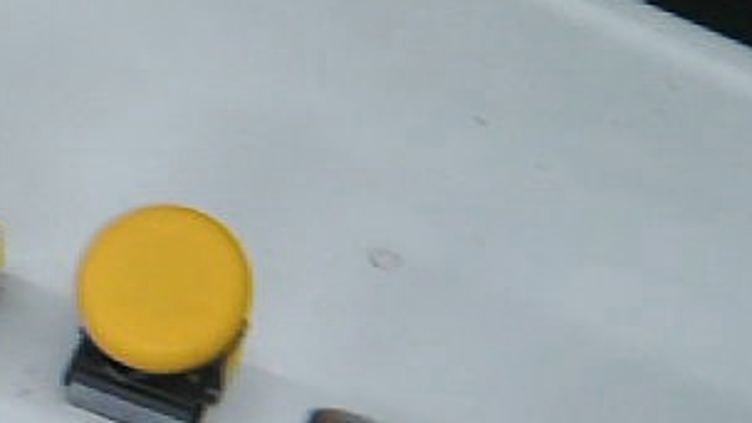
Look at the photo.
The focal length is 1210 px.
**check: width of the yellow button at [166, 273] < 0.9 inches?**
No.

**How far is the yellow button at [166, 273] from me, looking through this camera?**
10.2 inches.

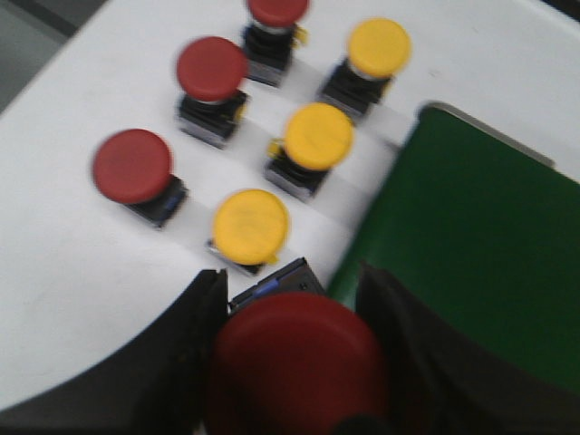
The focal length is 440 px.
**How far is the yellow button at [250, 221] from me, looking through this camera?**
8.5 inches.

